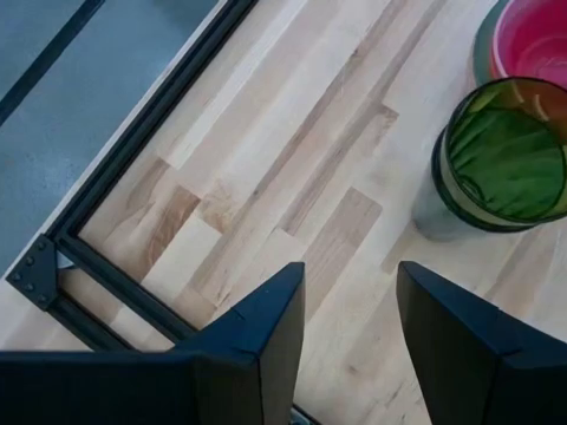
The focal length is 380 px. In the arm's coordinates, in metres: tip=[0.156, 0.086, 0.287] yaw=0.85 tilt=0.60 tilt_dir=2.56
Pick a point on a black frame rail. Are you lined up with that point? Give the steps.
Black frame rail: at (90, 195)
Going straight down, the gripper lands at: (348, 304)
Gap right in the picture ≈ -0.289 m
Gap up in the picture ≈ 0.121 m
Picture right, in the arm's axes = (cos(yaw), sin(yaw)) = (cos(0.85), sin(0.85)) = (0.660, 0.751)
Picture up, in the arm's axes = (-sin(yaw), cos(yaw)) = (-0.751, 0.660)
Move = gap right · picture right + gap up · picture up = -0.289 · (0.660, 0.751) + 0.121 · (-0.751, 0.660) = (-0.282, -0.137) m
Target = tip + move = (0.156, 0.086) + (-0.282, -0.137) = (-0.126, -0.051) m
Distance to move = √((-0.282)² + (-0.137)²) = 0.314 m
Lined up (within 0.02 m)? 0.314 ≥ 0.02, so no
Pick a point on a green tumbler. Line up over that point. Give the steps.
Green tumbler: at (519, 150)
Going straight down, the gripper lands at: (348, 304)
Gap right in the picture ≈ 0.120 m
Gap up in the picture ≈ 0.099 m
Picture right, in the arm's axes = (cos(yaw), sin(yaw)) = (cos(0.85), sin(0.85)) = (0.660, 0.751)
Picture up, in the arm's axes = (-sin(yaw), cos(yaw)) = (-0.751, 0.660)
Move = gap right · picture right + gap up · picture up = 0.120 · (0.660, 0.751) + 0.099 · (-0.751, 0.660) = (0.005, 0.155) m
Target = tip + move = (0.156, 0.086) + (0.005, 0.155) = (0.161, 0.241) m
Distance to move = √(0.005² + 0.155²) = 0.155 m
Already lined up (within 0.02 m)? 0.155 ≥ 0.02, so no
